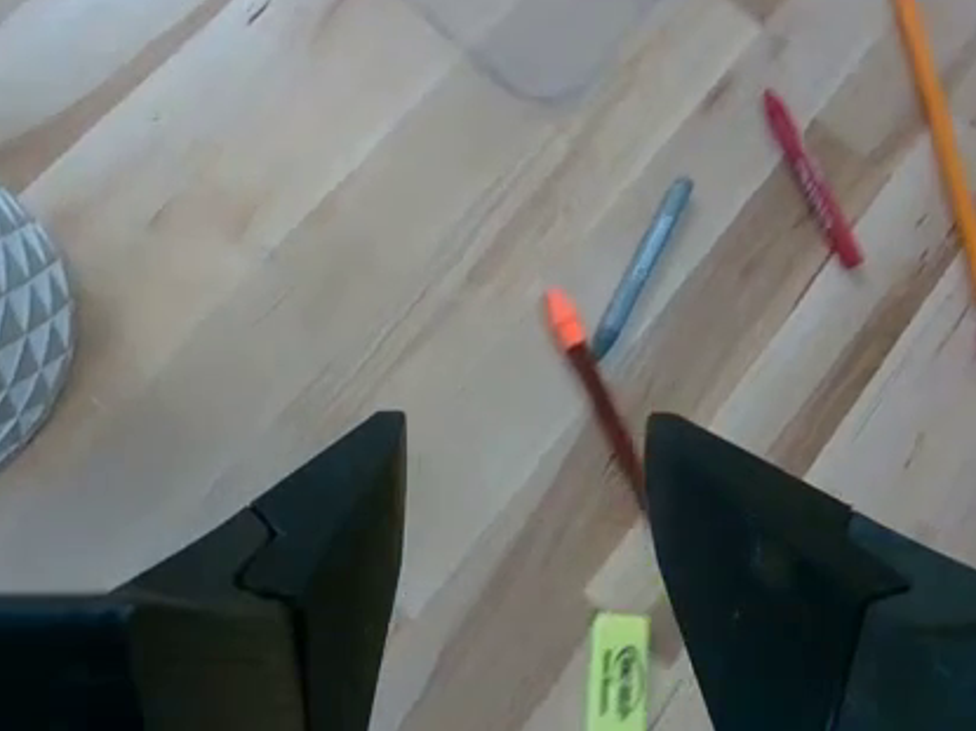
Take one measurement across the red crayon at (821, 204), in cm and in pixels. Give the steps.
True size ≈ 8.8 cm
Edge pixels: (765, 90), (853, 267)
Size in pixels = √((853 − 765)² + (267 − 90)²) = 198 px
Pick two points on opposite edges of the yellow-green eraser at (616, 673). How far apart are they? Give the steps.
True size ≈ 2.2 cm
Edge pixels: (588, 672), (644, 675)
Size in pixels = √((644 − 588)² + (675 − 672)²) = 56 px
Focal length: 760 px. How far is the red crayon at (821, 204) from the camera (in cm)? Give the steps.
Distance = focal length × true size ÷ size in pixels = 760 × 8.8 ÷ 198 = 33.8 cm
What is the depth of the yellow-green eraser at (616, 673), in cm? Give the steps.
Distance = focal length × true size ÷ size in pixels = 760 × 2.2 ÷ 56 = 29.9 cm
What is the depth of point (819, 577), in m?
0.064
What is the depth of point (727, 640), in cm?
8.0
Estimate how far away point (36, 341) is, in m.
0.241
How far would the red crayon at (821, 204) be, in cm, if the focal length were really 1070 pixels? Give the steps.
Distance = focal length × true size ÷ size in pixels = 1070 × 8.8 ÷ 198 = 47.6 cm
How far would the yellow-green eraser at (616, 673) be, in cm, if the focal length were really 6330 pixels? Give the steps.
Distance = focal length × true size ÷ size in pixels = 6330 × 2.2 ÷ 56 = 248.7 cm
